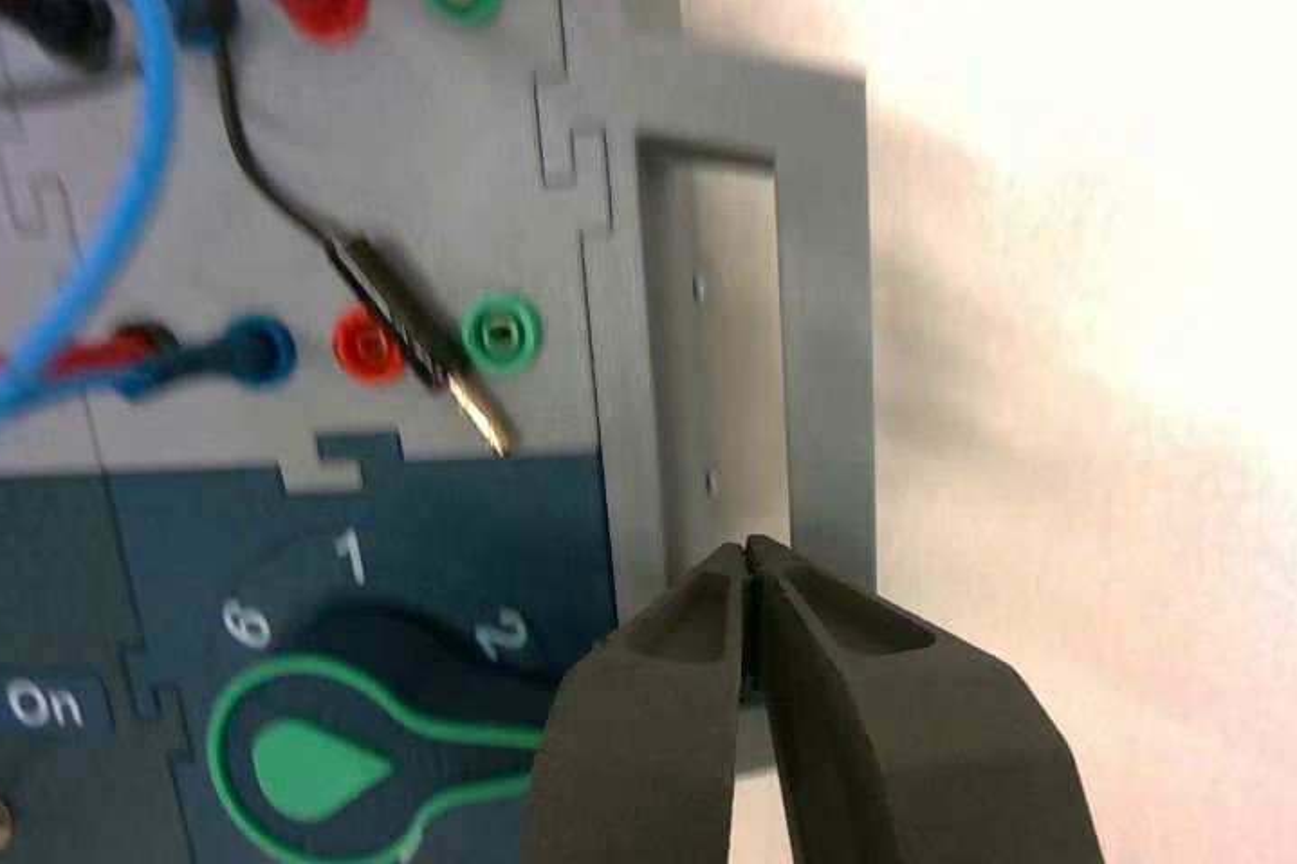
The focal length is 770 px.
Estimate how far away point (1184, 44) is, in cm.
18.9
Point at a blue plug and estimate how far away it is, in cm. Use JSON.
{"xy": [246, 350], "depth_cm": 13.7}
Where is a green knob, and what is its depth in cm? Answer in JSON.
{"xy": [311, 765], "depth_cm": 13.3}
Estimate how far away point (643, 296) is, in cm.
13.2
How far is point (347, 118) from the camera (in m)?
0.13
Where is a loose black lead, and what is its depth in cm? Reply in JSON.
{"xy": [403, 330], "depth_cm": 13.0}
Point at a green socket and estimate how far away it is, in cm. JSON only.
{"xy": [504, 330], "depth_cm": 13.6}
